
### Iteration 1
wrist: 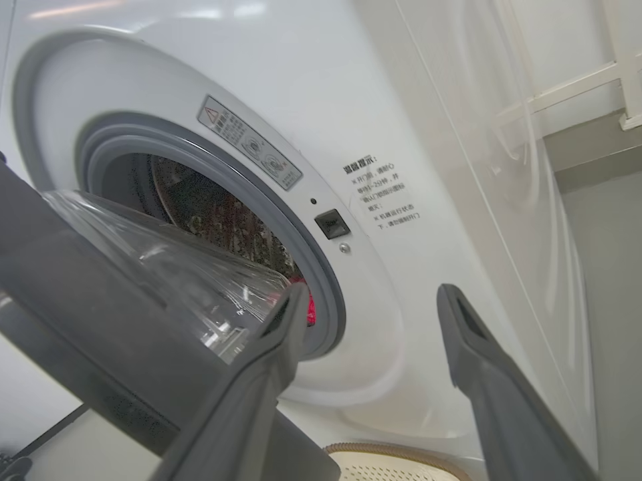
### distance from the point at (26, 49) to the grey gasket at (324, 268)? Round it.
Around 28 cm.

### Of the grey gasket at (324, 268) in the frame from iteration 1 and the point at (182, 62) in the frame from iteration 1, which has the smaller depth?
The point at (182, 62) in the frame from iteration 1.


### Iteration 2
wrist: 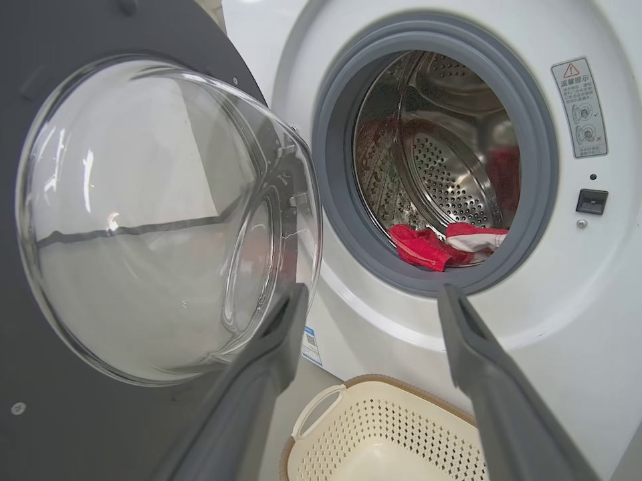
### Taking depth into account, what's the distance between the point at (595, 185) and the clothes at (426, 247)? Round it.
Around 27 cm.


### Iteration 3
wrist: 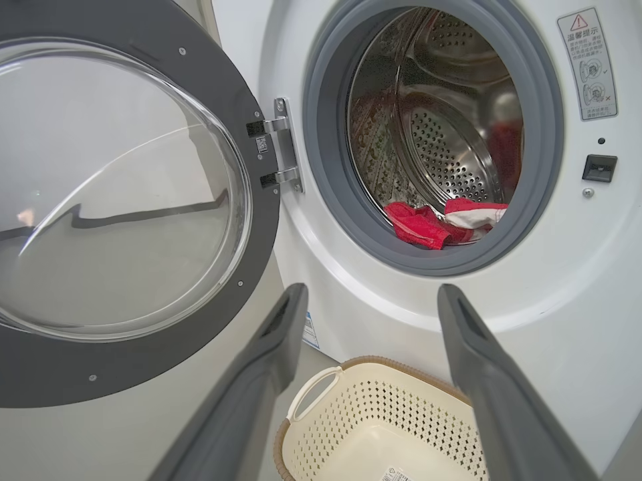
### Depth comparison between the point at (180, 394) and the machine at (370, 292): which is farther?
The point at (180, 394).

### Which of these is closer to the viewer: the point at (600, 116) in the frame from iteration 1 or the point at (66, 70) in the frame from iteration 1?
The point at (66, 70) in the frame from iteration 1.

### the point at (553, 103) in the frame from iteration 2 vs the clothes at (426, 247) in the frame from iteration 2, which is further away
The clothes at (426, 247) in the frame from iteration 2.

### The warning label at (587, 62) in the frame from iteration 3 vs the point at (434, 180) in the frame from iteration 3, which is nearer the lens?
The warning label at (587, 62) in the frame from iteration 3.

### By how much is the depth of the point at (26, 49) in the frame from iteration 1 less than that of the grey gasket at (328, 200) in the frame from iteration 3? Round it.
25 cm.

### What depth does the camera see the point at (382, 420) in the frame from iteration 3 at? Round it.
Around 57 cm.

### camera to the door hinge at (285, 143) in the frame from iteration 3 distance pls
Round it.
Around 53 cm.

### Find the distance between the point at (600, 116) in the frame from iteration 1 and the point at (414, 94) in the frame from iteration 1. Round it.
Around 118 cm.

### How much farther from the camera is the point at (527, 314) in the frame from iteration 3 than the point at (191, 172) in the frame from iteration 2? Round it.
6 cm.

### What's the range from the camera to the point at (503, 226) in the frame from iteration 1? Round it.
Around 24 cm.

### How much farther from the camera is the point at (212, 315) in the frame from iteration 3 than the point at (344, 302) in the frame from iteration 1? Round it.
18 cm.

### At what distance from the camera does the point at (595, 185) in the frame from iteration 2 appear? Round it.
Around 27 cm.

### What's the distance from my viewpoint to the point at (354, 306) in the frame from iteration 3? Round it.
Around 56 cm.

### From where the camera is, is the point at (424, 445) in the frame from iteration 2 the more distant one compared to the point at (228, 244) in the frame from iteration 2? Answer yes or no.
Yes.

